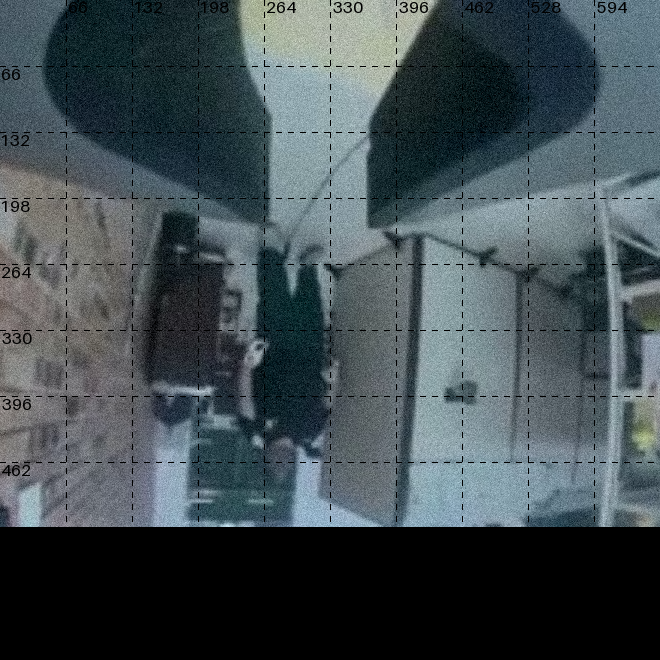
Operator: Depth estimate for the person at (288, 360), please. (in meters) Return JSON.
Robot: {"value_m": 2.32}
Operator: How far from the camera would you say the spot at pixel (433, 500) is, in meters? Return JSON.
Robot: {"value_m": 1.82}
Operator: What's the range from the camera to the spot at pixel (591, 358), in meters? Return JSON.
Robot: {"value_m": 2.45}
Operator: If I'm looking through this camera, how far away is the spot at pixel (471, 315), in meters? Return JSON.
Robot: {"value_m": 2.37}
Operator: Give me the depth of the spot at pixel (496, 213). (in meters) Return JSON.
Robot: {"value_m": 2.13}
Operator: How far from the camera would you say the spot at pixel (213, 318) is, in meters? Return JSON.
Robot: {"value_m": 2.57}
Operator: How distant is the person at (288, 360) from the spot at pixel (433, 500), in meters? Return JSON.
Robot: {"value_m": 1.25}
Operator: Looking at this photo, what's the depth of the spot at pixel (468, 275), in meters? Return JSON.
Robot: {"value_m": 2.47}
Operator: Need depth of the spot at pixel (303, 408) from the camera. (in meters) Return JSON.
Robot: {"value_m": 2.25}
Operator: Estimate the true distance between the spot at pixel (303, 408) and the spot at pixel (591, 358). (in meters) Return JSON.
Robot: {"value_m": 2.15}
